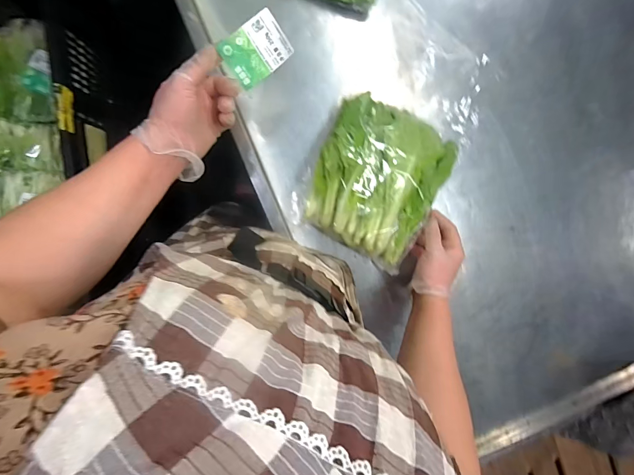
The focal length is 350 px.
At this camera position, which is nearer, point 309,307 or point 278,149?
point 309,307

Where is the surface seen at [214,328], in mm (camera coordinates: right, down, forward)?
(-59, 53, 202)

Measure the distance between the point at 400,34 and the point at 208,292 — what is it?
1.713 feet

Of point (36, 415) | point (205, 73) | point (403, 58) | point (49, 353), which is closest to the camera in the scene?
point (36, 415)

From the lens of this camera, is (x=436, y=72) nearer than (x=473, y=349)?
Yes

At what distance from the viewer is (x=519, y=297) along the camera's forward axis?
63.6 centimetres

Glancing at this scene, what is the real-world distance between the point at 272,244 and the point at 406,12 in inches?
17.00

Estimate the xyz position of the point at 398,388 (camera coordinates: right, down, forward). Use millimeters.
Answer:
(60, 112, 259)

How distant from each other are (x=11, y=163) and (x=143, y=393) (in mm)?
773

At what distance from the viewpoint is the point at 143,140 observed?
0.37 metres

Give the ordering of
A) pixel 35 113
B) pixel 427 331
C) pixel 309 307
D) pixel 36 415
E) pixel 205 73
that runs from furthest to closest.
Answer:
pixel 35 113 → pixel 427 331 → pixel 205 73 → pixel 309 307 → pixel 36 415

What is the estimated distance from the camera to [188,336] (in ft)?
0.62

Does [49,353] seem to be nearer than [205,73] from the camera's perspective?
Yes

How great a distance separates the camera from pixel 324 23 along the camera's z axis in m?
0.55

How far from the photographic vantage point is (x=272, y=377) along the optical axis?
0.20 m

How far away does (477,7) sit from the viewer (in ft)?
1.86

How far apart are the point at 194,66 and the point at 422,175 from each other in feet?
1.12

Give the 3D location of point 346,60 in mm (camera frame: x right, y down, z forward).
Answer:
(48, -285, 559)

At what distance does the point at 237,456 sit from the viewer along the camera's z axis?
0.526 feet

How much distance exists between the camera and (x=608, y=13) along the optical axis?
598mm

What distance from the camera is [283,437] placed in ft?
0.59

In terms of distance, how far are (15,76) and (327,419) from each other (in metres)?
0.88

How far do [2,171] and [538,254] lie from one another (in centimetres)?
101.4
